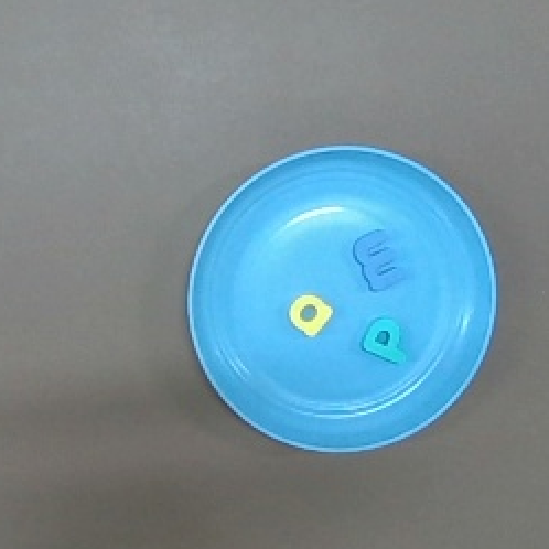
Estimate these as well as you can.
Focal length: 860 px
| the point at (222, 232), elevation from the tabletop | 0.020 m. |
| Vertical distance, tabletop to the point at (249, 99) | 0.000 m. |
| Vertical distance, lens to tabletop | 0.567 m. |
